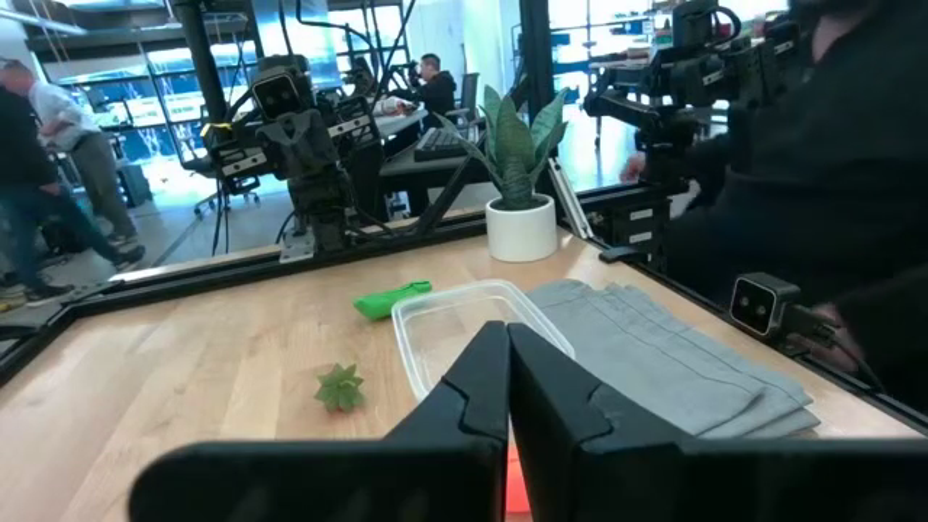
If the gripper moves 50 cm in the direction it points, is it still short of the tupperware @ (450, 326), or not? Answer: No
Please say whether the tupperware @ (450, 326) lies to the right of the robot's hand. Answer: No
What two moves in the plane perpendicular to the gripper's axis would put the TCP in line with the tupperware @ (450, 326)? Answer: Left: 2.9 cm and down: 16.6 cm
